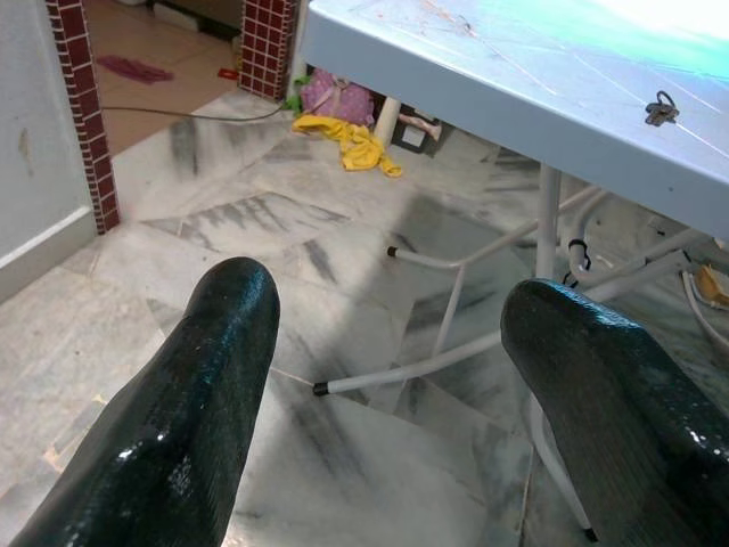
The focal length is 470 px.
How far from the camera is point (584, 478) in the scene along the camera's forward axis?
0.076m

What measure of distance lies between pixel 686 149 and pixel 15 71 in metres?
1.011

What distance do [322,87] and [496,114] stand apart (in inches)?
57.78

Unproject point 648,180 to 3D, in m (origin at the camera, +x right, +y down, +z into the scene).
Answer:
(0.222, -0.076, 0.365)

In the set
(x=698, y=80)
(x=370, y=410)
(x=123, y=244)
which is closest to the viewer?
(x=698, y=80)

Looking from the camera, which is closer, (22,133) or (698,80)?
(698,80)

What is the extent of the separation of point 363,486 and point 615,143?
74.5 cm

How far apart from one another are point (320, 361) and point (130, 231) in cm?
59.2

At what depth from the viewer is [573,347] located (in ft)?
0.264

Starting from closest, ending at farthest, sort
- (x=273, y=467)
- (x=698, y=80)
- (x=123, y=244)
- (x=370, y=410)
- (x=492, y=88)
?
1. (x=492, y=88)
2. (x=698, y=80)
3. (x=273, y=467)
4. (x=370, y=410)
5. (x=123, y=244)

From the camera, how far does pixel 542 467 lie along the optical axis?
0.983m

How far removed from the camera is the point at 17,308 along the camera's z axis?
0.946 m

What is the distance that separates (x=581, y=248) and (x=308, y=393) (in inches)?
23.81

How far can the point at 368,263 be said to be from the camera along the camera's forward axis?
1284 millimetres

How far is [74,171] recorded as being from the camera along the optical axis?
3.262 feet

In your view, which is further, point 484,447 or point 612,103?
point 484,447

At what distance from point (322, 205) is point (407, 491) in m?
0.849

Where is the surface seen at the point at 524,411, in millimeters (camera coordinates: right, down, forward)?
(361, 316, 1071)

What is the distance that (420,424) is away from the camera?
98.2 centimetres

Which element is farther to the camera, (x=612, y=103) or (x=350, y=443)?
(x=350, y=443)

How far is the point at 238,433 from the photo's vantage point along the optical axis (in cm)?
7.6

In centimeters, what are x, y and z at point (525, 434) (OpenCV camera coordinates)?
(35.0, 35.5, 103.0)

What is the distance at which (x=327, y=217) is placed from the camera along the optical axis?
1380 millimetres
